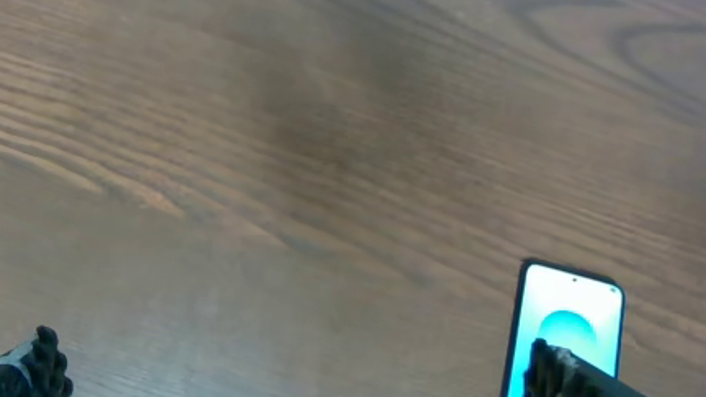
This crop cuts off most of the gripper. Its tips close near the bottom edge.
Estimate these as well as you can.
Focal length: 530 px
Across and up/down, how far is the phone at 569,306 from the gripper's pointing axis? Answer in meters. It's 0.191 m right and 0.166 m down.
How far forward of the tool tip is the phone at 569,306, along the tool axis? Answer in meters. Still 0.229 m.
